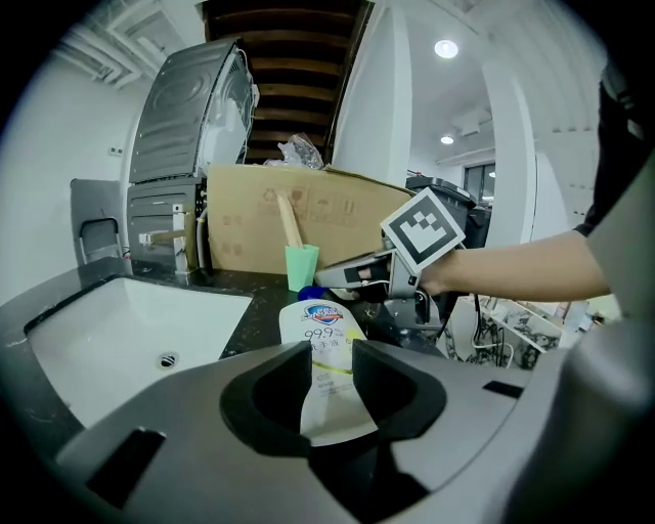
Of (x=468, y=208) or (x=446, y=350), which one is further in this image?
(x=468, y=208)

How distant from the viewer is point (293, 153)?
1.401 feet

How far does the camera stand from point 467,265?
144mm

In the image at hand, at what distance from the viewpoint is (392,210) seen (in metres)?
0.370

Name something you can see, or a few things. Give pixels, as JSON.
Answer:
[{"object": "bottle", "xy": [324, 353]}]

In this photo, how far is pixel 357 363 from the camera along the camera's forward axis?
90 millimetres

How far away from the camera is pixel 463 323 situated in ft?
1.591

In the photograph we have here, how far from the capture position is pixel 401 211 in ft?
0.477

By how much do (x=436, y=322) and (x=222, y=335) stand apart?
301mm

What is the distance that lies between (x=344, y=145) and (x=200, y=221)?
4.687ft

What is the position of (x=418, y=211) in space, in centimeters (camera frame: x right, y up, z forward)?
(8.8, 5.3, 13.8)

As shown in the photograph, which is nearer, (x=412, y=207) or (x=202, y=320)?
(x=412, y=207)

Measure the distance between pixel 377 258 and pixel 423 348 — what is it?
0.143 m

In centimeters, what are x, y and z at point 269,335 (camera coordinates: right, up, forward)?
(-8.0, -9.4, 18.7)

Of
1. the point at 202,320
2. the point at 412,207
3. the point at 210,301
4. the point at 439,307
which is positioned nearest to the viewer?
the point at 412,207

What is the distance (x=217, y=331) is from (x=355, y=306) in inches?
9.45

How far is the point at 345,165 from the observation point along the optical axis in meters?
1.235

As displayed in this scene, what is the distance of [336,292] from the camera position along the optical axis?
319 millimetres
